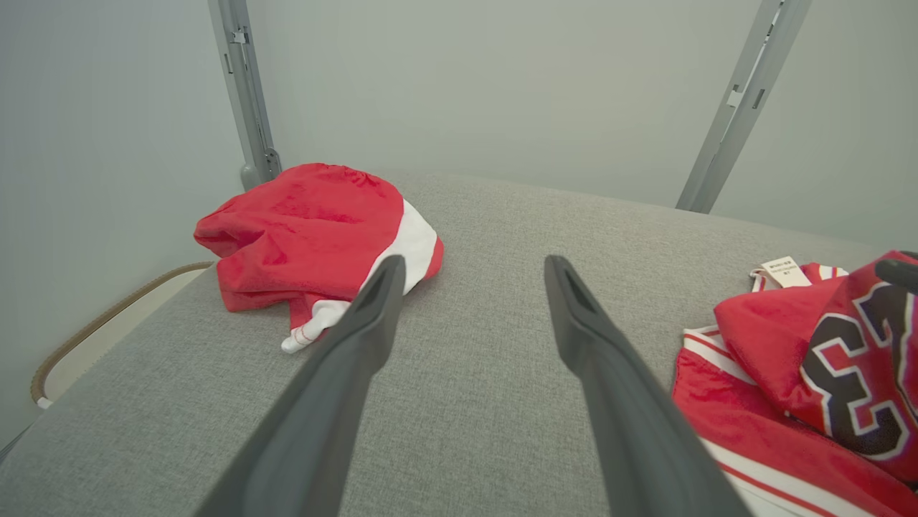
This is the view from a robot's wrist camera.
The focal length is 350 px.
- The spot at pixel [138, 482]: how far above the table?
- 0.0 inches
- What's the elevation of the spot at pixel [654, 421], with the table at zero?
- 5.7 inches
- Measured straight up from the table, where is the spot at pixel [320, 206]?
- 1.1 inches
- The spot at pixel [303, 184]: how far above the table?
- 1.5 inches
